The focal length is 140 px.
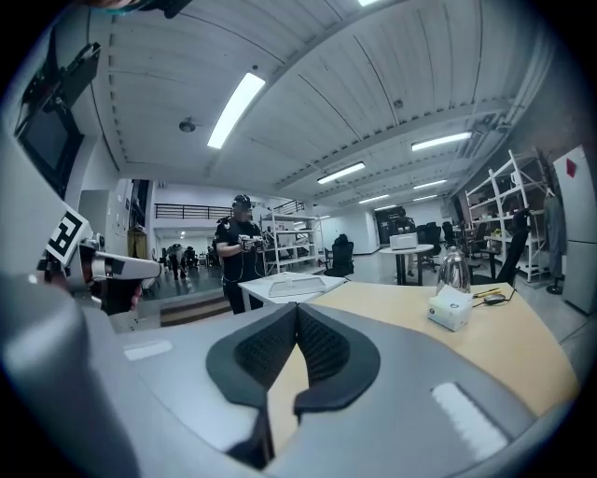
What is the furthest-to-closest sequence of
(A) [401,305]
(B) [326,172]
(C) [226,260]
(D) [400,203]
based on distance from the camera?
1. (D) [400,203]
2. (B) [326,172]
3. (C) [226,260]
4. (A) [401,305]

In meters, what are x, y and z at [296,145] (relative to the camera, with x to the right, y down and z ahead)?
(-0.046, -1.641, 2.357)

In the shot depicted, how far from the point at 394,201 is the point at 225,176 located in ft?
18.085

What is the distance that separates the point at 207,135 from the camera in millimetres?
1709

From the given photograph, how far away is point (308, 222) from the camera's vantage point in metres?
4.788

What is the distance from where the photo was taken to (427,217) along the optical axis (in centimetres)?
387.6

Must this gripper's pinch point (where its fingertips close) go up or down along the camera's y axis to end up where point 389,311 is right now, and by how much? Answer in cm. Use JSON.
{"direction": "down", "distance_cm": 26.9}

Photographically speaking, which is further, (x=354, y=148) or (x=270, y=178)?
(x=270, y=178)

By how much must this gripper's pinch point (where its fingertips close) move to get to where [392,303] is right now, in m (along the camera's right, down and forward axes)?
(0.432, 0.265, 0.427)

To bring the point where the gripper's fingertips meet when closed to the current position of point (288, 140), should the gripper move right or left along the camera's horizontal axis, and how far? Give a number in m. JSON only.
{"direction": "left", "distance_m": 0.167}

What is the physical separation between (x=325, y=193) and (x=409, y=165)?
2863 mm

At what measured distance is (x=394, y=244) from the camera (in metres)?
2.197

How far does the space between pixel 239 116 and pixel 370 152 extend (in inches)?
107.43

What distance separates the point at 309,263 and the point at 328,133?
4.063m

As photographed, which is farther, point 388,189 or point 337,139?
point 388,189

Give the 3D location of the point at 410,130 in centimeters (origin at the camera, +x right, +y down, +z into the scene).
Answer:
(185.2, -171.1, 163.6)

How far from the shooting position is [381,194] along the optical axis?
475.0cm

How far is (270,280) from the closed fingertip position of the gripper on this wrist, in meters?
1.271

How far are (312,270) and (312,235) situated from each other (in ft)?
3.778

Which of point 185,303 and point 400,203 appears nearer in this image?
point 185,303

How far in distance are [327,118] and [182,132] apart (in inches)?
86.66

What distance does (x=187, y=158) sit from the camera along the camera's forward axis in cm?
206.7

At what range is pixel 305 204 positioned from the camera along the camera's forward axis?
4949mm

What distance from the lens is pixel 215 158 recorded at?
219.3 centimetres

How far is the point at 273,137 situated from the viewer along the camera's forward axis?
6.833 feet

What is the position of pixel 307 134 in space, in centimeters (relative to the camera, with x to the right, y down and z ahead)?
(14.8, -168.2, 210.8)

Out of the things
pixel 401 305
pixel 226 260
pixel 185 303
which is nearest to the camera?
pixel 401 305
